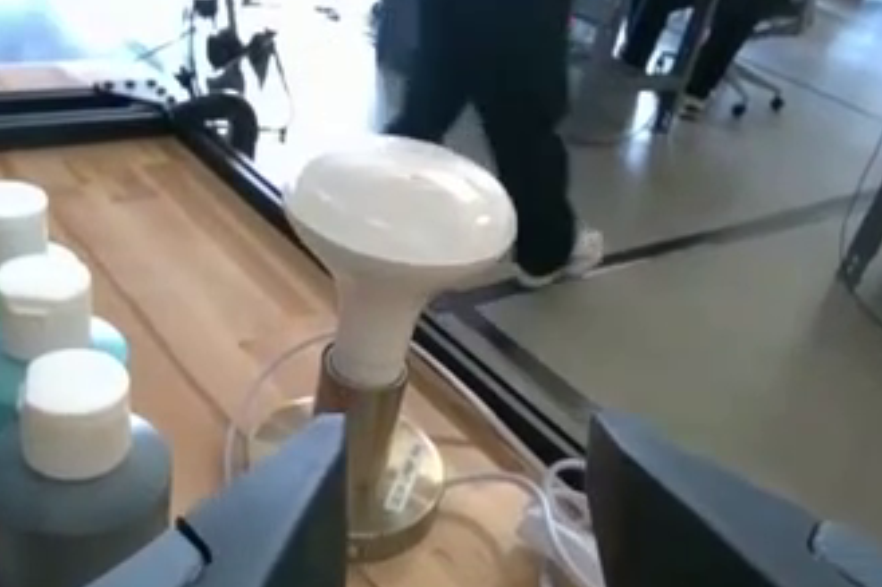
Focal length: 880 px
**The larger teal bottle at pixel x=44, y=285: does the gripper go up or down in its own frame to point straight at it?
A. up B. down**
B. down

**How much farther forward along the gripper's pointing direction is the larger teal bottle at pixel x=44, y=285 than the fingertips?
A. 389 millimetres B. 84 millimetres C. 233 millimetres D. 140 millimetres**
D. 140 millimetres

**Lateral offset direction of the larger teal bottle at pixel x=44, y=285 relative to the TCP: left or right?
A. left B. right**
A. left

